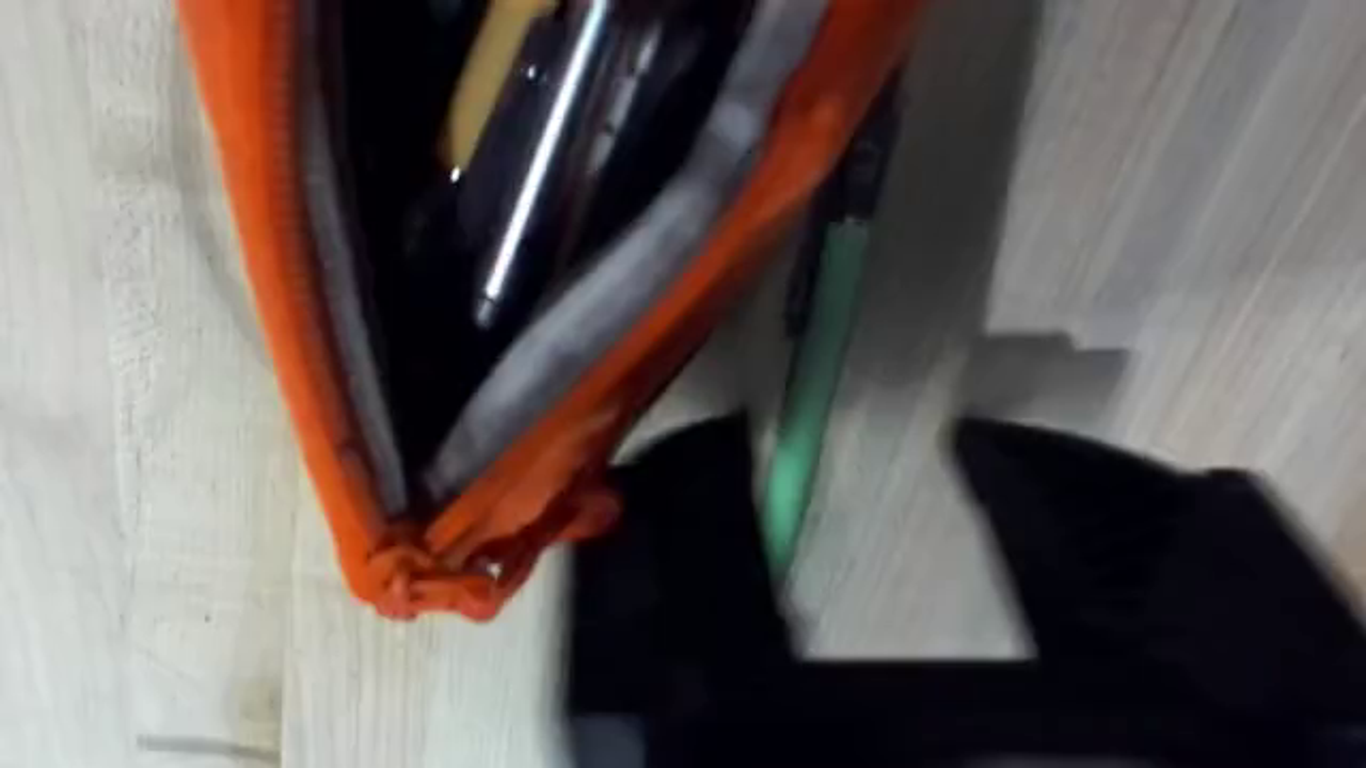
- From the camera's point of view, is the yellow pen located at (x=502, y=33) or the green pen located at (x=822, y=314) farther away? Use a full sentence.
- Ranking the green pen located at (x=822, y=314) and the yellow pen located at (x=502, y=33) by depth, the farther comes out as the green pen.
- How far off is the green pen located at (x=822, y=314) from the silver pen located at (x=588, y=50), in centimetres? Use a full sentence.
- Going straight from the silver pen located at (x=588, y=50) to the green pen located at (x=822, y=314) covers 9 centimetres.
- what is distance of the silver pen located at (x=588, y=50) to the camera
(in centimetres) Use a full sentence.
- Seen from the camera, the silver pen located at (x=588, y=50) lies at a depth of 13 centimetres.
